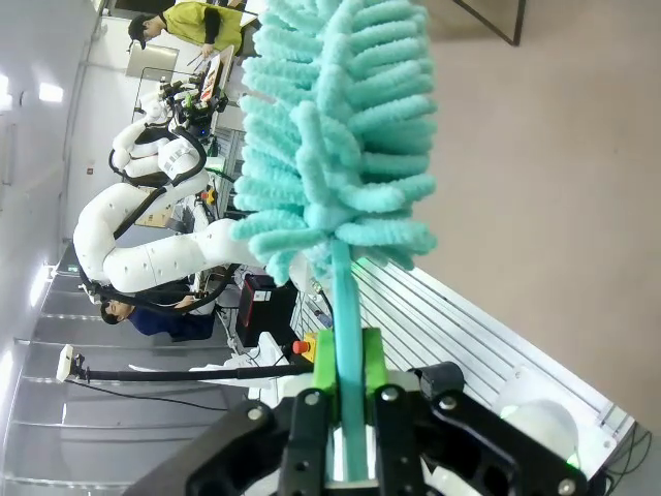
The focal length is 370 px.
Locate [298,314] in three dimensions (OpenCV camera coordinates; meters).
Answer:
(-0.111, 0.200, 1.262)

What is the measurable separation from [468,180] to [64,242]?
6.631 metres

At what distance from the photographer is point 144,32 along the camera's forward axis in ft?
6.586

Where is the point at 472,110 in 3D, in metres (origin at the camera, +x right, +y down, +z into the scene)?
(0.221, -0.229, 0.522)

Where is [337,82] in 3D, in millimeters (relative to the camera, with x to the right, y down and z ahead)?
(2, -58, 114)

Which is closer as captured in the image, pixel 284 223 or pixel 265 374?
pixel 284 223

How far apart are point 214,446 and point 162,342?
452.6 cm

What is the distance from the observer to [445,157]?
572mm

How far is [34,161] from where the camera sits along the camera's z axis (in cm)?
310.5

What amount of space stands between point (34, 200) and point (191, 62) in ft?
11.102

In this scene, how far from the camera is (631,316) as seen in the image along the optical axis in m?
0.310

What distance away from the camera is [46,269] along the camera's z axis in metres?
4.135

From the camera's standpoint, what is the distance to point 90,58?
14.117 ft

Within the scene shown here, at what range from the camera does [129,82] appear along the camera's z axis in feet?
15.802

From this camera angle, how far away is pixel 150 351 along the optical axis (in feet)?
12.563

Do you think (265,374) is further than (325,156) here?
Yes

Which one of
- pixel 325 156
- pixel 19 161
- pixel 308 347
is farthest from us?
pixel 19 161

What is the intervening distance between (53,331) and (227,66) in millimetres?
3455

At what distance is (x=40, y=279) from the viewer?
12.546 feet

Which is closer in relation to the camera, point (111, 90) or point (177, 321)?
point (177, 321)

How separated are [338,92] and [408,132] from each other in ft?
0.096

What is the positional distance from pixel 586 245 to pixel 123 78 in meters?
6.285

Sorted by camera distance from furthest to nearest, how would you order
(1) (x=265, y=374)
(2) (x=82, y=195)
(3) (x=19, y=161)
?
(2) (x=82, y=195) → (3) (x=19, y=161) → (1) (x=265, y=374)
